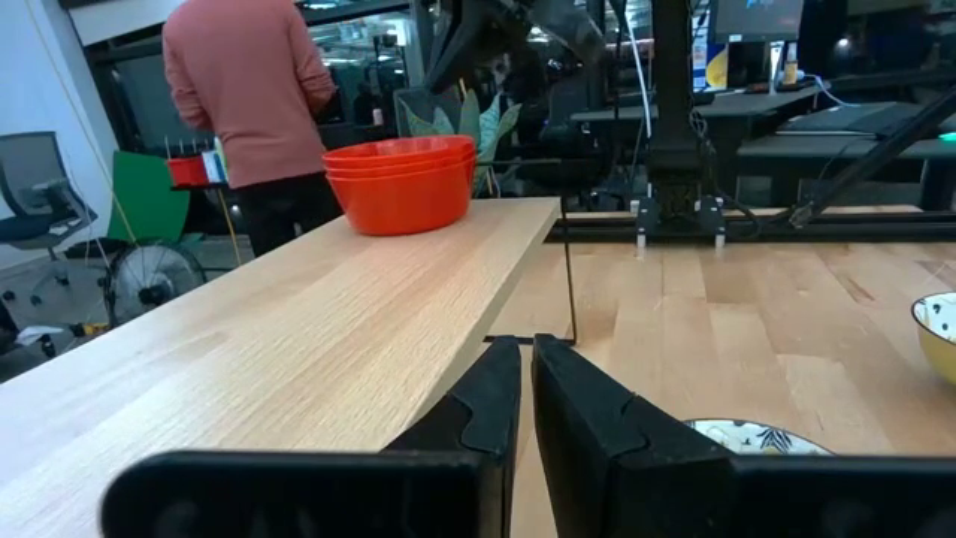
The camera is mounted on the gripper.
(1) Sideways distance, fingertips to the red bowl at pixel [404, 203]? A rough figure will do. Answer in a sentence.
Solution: Lining my fingers up with the red bowl at pixel [404, 203] takes a sideways move of 68 mm left.
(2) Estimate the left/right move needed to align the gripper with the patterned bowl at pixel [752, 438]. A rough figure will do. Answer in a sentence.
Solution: For the fingers to line up with the patterned bowl at pixel [752, 438], the hand should shift 142 mm right.
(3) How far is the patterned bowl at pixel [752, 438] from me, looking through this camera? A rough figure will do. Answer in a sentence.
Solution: The image puts the patterned bowl at pixel [752, 438] at a depth of 271 mm.
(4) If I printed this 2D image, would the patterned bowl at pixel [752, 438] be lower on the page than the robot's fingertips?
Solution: Yes.
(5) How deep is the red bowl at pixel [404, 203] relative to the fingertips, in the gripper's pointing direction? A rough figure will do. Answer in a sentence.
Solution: The forward distance from the fingertips along the gripper's pointing direction to the red bowl at pixel [404, 203] is 254 mm.
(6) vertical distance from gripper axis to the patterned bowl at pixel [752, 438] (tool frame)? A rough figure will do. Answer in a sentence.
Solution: Relative to where the jaws point in the wrist view, the patterned bowl at pixel [752, 438] is 124 mm down.
